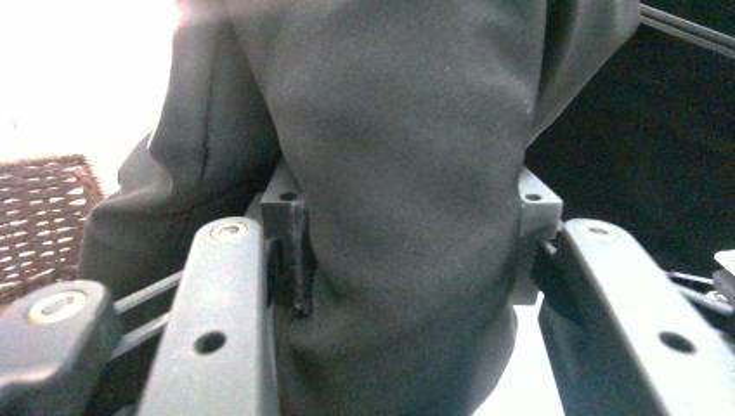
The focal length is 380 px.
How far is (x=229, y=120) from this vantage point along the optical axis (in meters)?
0.096

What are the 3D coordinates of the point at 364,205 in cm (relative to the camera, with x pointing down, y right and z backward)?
(-0.1, -0.1, -7.8)

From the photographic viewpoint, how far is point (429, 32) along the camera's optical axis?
0.237 ft

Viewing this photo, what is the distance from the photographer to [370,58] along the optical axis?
0.072 meters

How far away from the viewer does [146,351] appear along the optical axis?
6.3 centimetres

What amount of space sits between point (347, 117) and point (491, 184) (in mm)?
33

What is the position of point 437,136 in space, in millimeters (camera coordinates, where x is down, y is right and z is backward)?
(-14, 14, -74)

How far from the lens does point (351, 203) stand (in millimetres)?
79

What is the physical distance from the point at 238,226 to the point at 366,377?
0.043 meters

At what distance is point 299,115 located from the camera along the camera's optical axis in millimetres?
77

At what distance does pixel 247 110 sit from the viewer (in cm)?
9.7

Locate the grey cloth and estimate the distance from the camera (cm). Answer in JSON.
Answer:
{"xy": [408, 129], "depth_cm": 7.4}

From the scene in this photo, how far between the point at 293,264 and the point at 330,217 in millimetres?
15

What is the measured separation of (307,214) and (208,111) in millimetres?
37

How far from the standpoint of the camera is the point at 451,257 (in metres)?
0.078

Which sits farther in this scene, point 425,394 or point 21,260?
point 21,260

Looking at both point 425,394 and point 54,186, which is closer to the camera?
point 425,394
